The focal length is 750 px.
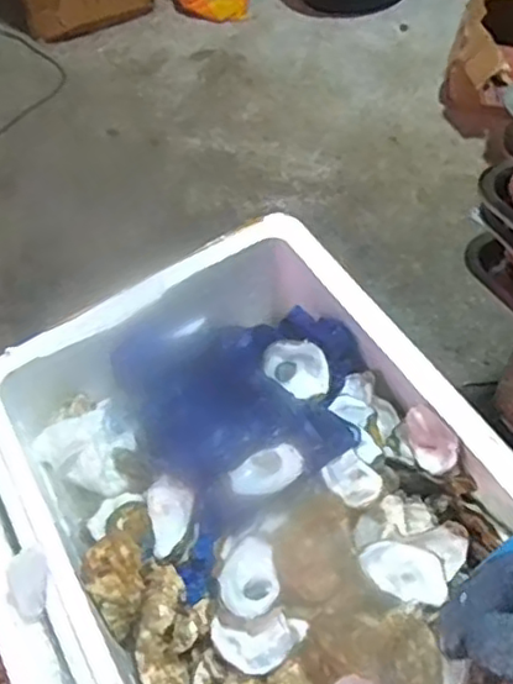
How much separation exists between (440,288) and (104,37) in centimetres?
89.1

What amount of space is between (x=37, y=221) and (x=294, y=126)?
1.535ft

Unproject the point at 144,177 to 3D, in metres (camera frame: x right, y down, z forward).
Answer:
(-0.189, -0.278, 1.248)

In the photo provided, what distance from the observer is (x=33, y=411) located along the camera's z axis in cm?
76.8

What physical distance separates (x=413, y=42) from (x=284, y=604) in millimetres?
1144

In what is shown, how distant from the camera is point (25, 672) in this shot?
58.9 cm

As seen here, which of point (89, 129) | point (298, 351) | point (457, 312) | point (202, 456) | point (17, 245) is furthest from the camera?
point (89, 129)

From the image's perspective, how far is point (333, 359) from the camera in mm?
788

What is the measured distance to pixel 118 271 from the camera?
1143 millimetres

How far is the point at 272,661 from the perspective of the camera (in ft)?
1.920

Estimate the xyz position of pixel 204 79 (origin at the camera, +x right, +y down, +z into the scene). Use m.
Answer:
(-0.097, -0.493, 1.378)

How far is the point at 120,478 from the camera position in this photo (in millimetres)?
712

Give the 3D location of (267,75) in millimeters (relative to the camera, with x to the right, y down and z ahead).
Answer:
(21, -503, 1383)

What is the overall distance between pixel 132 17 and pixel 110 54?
0.132m

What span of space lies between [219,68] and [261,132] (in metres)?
0.201

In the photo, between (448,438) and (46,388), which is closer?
(448,438)

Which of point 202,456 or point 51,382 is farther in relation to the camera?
point 51,382

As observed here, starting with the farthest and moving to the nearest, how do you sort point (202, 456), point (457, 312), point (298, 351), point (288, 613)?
point (457, 312)
point (298, 351)
point (202, 456)
point (288, 613)

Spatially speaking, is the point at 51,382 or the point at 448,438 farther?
the point at 51,382

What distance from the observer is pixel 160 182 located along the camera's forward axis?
1240 mm

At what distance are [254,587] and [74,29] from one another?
1.270 metres

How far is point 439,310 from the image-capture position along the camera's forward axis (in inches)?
41.51

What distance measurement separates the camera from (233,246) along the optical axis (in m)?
0.805
